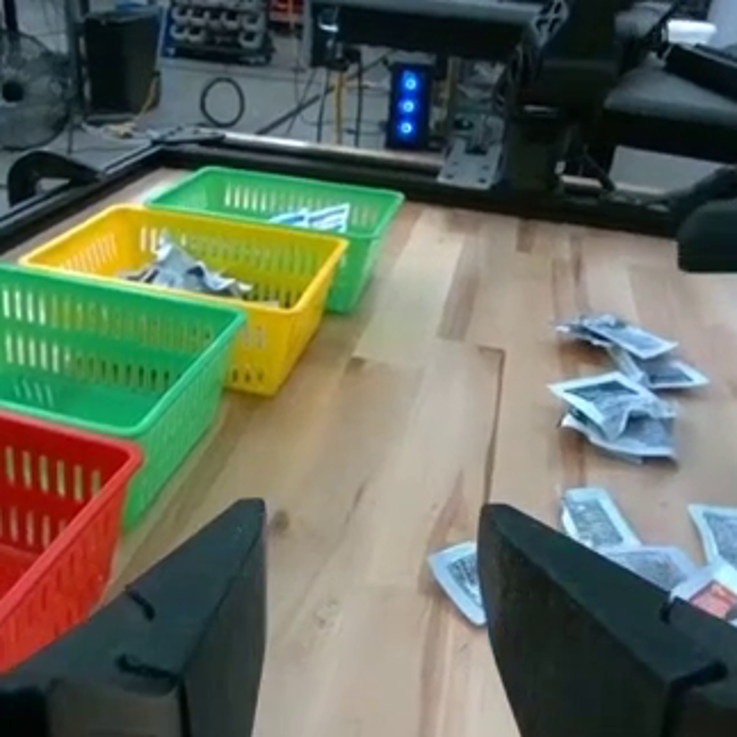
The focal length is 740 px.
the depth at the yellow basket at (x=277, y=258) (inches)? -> Roughly 18.3 inches from the viewpoint.
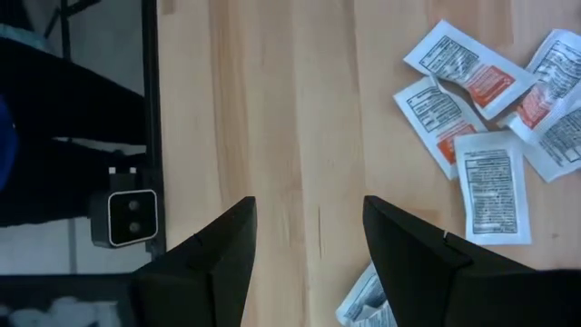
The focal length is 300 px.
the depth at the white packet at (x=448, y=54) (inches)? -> Roughly 7.0 inches from the viewpoint.
